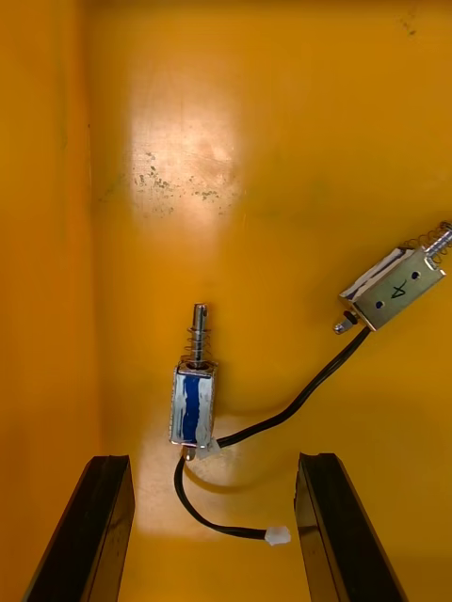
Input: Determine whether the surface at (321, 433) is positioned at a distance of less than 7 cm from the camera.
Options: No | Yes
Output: No
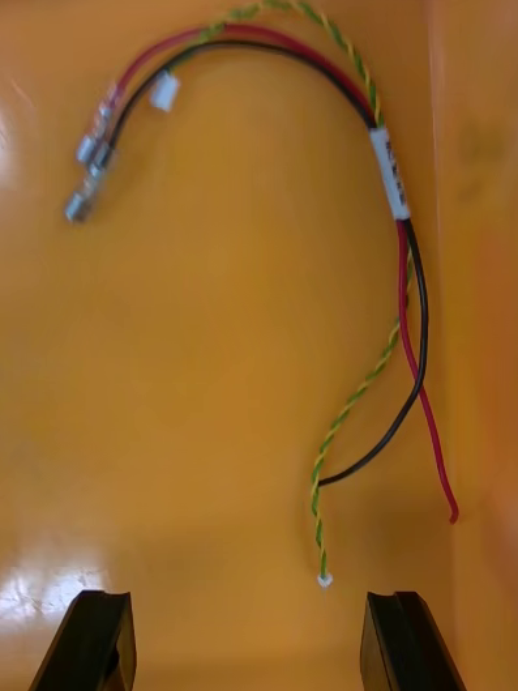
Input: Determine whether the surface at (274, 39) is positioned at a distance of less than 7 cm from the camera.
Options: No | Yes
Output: No
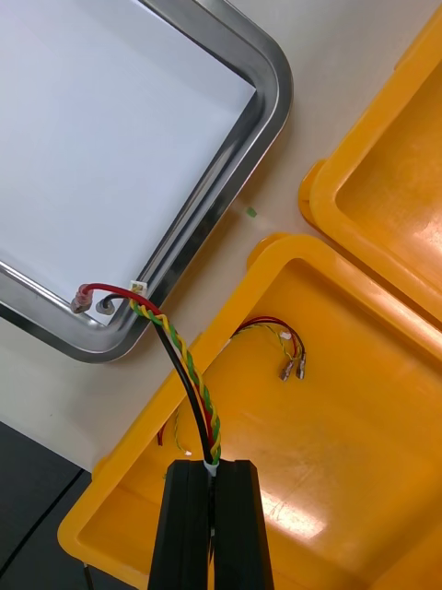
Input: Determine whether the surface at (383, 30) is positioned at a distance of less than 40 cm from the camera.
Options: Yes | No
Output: Yes
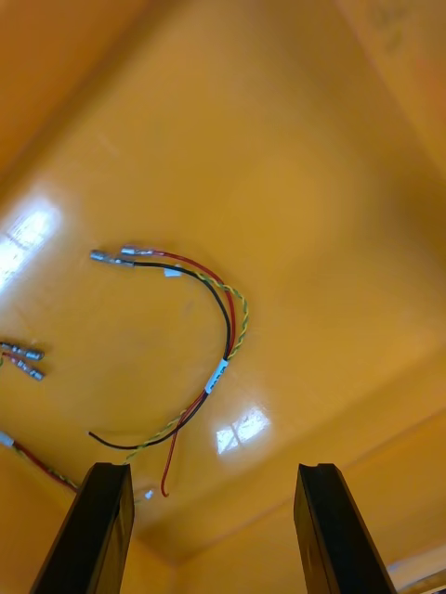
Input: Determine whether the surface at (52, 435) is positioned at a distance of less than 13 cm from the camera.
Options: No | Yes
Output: No
